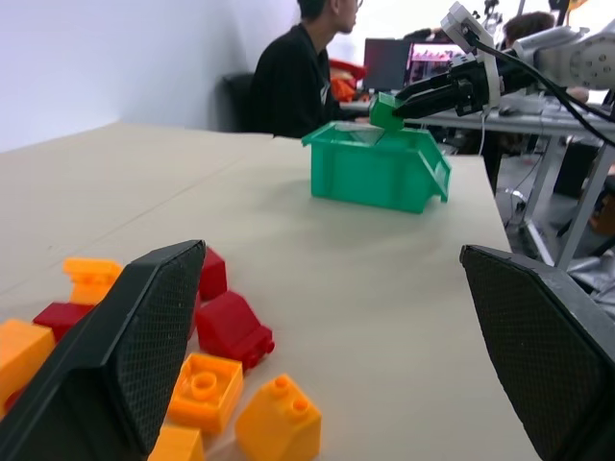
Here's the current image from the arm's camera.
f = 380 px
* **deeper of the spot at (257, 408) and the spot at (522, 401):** the spot at (257, 408)
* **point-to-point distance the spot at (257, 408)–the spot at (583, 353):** 14.2 centimeters
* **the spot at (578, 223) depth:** 128.5 centimeters
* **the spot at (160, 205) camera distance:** 44.4 centimeters
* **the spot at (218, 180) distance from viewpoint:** 52.3 centimeters
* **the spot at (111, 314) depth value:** 6.3 centimeters
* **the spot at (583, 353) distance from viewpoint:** 6.0 centimeters
